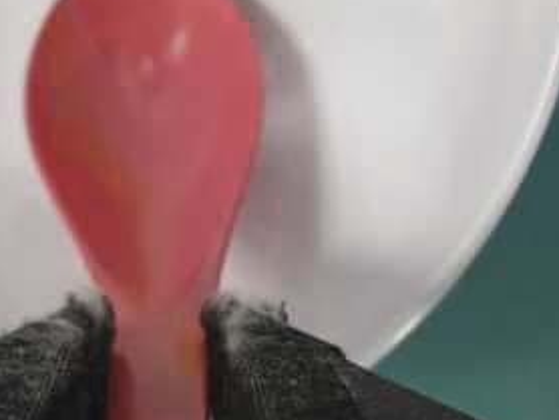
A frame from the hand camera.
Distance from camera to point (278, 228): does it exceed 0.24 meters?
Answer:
no
